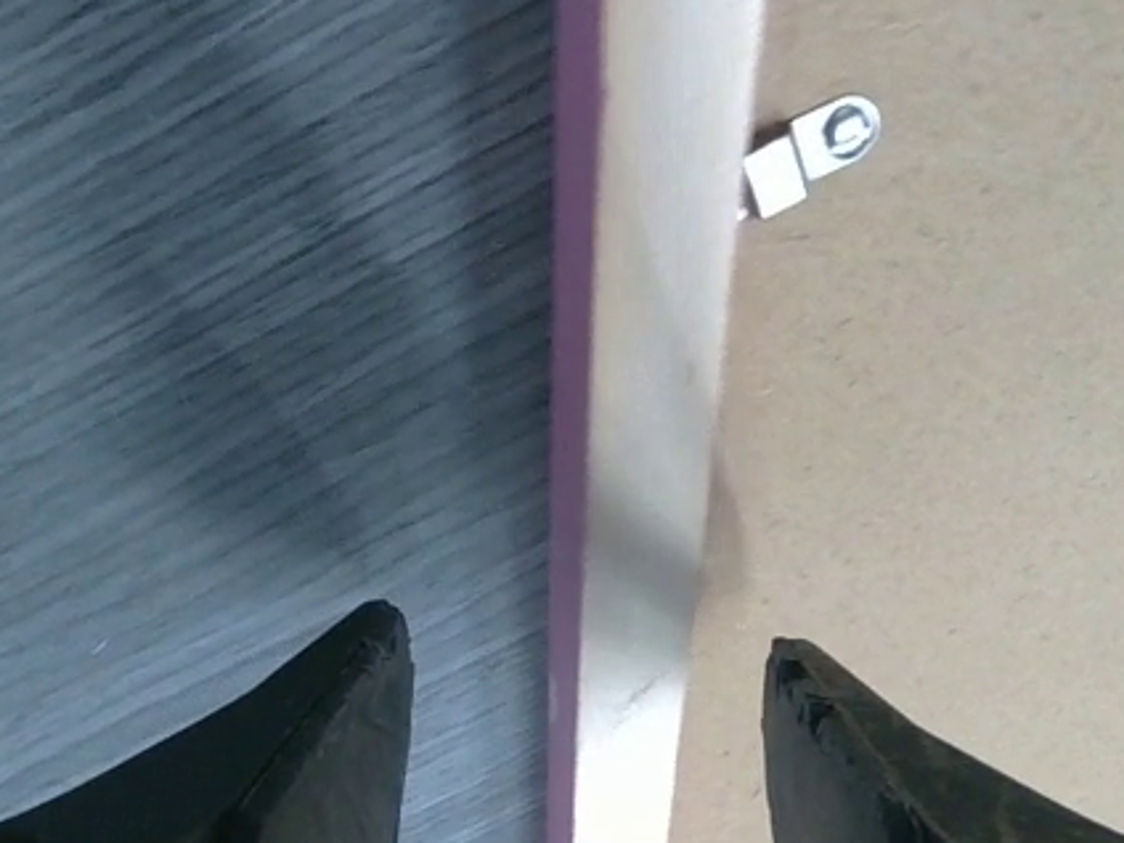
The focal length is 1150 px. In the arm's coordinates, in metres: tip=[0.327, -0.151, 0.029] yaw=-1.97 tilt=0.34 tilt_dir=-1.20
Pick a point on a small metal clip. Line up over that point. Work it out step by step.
Small metal clip: at (825, 136)
Spot straight below the gripper: (570, 601)
Gap right in the image ≈ 0.033 m
Gap up in the image ≈ 0.060 m
Image right, in the arm's axes = (cos(yaw), sin(yaw)) = (cos(-1.97), sin(-1.97)) = (-0.389, -0.921)
Image up, in the arm's axes = (-sin(yaw), cos(yaw)) = (0.921, -0.389)
Move = gap right × image right + gap up × image up = 0.033 × (-0.389, -0.921) + 0.060 × (0.921, -0.389) = (0.042, -0.054) m
Goal = tip + move = (0.327, -0.151) + (0.042, -0.054) = (0.369, -0.205) m
Length of the move = √(0.042² + (-0.054)²) = 0.068 m
Lined up before the move (within 0.02 m)? 0.068 ≥ 0.02, so no
